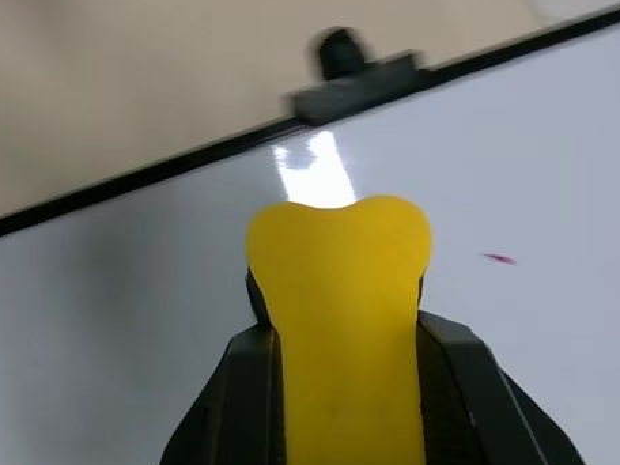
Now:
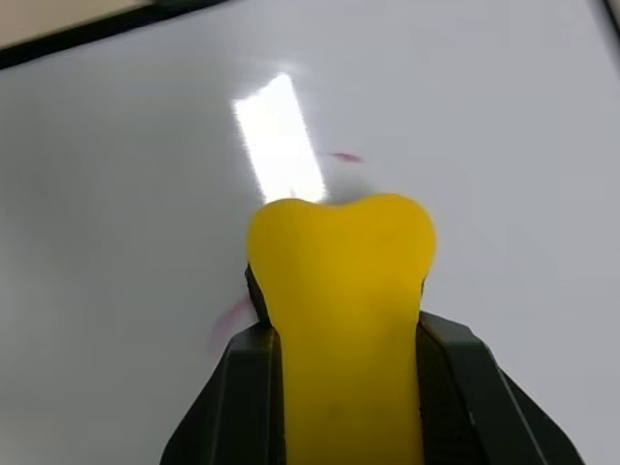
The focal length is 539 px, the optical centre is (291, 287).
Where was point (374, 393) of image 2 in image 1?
moved
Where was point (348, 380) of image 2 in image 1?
moved
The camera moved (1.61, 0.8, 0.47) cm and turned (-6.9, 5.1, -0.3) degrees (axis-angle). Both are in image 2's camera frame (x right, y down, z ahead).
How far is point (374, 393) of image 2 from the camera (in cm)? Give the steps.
In image 1: it moved, so can't triangulate
Depth by eye: about 8.8 cm
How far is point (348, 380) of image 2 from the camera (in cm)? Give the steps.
In image 1: it moved, so can't triangulate
Depth by eye: about 8.9 cm
